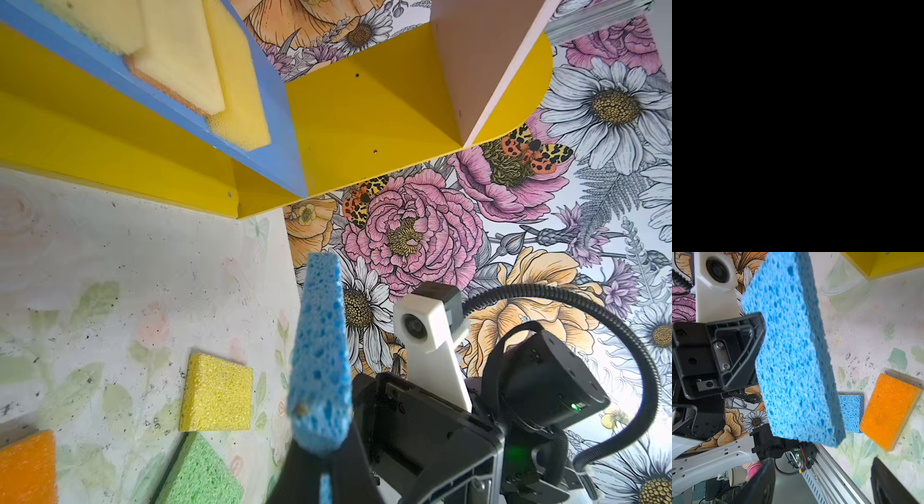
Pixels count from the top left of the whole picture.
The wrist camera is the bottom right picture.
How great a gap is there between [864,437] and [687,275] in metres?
0.665

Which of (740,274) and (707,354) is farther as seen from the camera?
(740,274)

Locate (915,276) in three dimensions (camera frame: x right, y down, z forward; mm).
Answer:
(205, -168, 224)

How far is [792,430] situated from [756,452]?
302mm

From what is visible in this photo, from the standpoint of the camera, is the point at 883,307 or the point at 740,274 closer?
the point at 883,307

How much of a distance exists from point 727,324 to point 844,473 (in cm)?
35.3

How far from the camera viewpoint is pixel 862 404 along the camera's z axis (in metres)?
0.283

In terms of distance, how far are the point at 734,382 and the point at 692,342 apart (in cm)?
5.2

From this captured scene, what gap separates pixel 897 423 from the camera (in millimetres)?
206

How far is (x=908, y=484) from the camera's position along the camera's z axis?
0.644 ft

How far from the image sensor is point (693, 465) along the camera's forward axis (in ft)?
1.221

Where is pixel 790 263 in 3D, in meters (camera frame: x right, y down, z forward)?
(-0.003, -0.060, 0.084)

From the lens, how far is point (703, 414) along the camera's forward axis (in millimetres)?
239

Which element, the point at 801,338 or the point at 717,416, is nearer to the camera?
the point at 801,338

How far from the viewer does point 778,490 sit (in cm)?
58.2

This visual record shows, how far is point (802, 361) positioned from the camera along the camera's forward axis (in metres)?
0.095

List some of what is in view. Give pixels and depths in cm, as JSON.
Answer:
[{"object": "blue sponge", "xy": [793, 356], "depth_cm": 10.1}]

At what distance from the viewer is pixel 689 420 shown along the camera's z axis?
0.246 m
